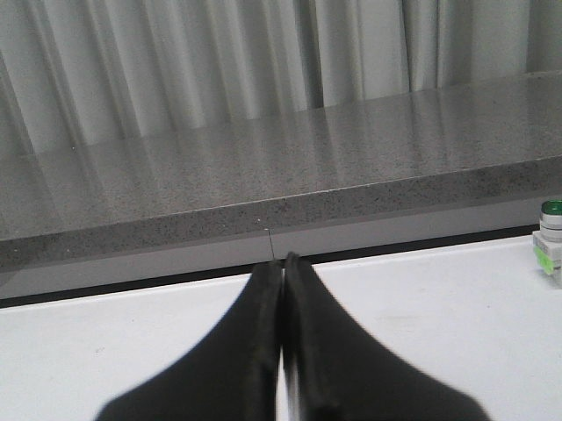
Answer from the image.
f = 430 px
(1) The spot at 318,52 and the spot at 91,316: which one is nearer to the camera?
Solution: The spot at 91,316.
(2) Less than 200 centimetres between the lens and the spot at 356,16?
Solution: Yes.
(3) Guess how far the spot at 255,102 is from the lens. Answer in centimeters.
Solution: Approx. 111.6 centimetres.
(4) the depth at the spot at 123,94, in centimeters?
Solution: Approx. 112.9 centimetres.
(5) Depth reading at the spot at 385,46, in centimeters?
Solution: Approx. 105.2 centimetres.
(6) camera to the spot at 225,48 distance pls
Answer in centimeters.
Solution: Approx. 109.4 centimetres.
